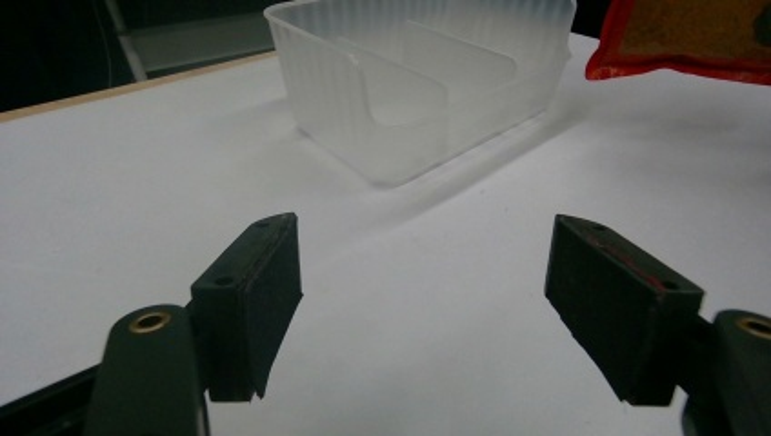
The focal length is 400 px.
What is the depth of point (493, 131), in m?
0.33
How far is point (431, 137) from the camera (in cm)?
26.9
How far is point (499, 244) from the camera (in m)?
0.24
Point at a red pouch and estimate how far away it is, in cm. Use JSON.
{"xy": [695, 37], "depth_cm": 28.8}
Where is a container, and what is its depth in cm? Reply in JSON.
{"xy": [419, 75], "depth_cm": 27.4}
